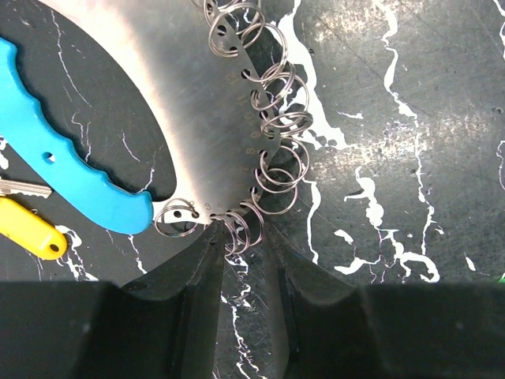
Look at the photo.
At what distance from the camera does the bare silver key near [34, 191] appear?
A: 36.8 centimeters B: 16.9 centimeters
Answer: B
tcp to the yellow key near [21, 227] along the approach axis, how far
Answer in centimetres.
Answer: 1.5 centimeters
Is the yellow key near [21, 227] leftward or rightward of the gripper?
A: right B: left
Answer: B
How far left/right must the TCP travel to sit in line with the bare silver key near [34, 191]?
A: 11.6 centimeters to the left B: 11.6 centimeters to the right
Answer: A
